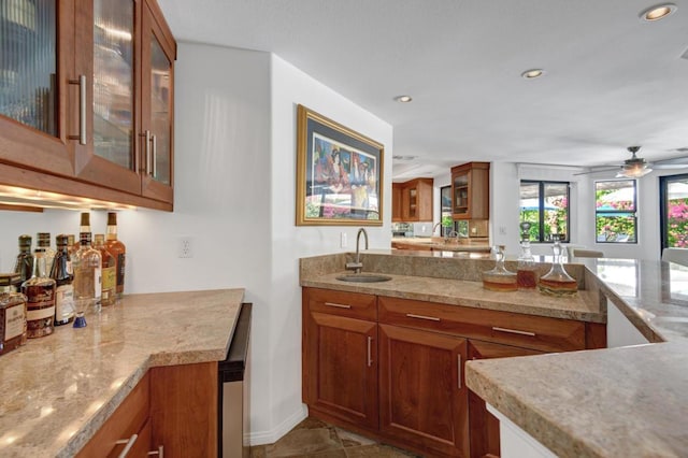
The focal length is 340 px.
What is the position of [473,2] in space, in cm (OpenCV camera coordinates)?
(59, -103, 156)

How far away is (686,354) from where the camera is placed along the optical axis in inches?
22.8

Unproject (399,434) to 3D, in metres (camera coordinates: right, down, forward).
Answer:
(0.29, 1.09, 1.81)

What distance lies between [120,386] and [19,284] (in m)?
0.68

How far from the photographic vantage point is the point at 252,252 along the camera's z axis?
6.30 ft

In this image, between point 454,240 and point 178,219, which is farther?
point 454,240

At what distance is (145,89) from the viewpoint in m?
1.41

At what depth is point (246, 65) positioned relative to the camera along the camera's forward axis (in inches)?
76.5

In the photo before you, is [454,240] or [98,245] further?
[454,240]

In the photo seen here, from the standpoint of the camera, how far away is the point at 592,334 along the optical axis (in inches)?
54.7

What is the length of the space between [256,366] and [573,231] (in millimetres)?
6100

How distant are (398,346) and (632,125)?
3521 mm

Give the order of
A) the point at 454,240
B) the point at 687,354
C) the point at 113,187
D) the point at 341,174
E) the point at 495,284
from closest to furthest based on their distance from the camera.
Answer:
the point at 687,354, the point at 113,187, the point at 495,284, the point at 341,174, the point at 454,240

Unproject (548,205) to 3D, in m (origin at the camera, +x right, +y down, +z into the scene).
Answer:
(3.57, -0.40, 5.96)

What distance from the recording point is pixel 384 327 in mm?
1870

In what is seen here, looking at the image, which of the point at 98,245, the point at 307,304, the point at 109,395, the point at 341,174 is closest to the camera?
the point at 109,395

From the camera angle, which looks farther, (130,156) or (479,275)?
(479,275)

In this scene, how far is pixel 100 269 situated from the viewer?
1427 mm

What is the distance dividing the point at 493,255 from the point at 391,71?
4.46 feet

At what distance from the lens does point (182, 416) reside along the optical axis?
97cm

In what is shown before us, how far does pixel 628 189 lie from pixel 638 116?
10.8 feet

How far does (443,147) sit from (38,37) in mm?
4243

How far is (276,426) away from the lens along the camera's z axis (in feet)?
6.40
